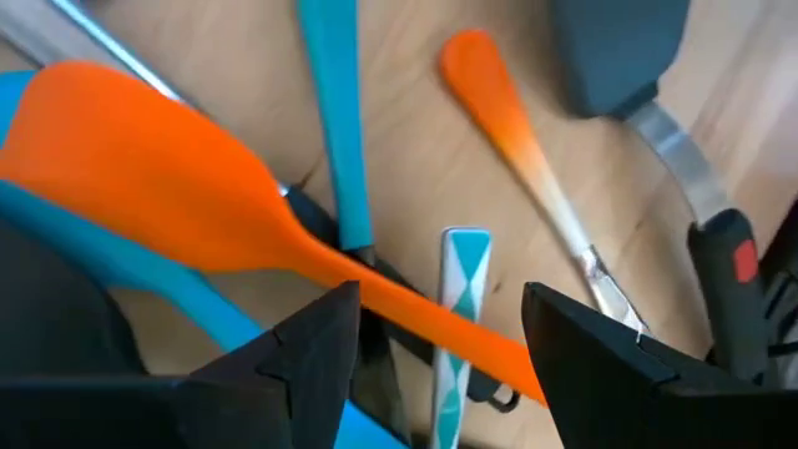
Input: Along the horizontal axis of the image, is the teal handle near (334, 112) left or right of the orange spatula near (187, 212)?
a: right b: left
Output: a
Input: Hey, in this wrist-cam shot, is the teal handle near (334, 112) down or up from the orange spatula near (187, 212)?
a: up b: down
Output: a
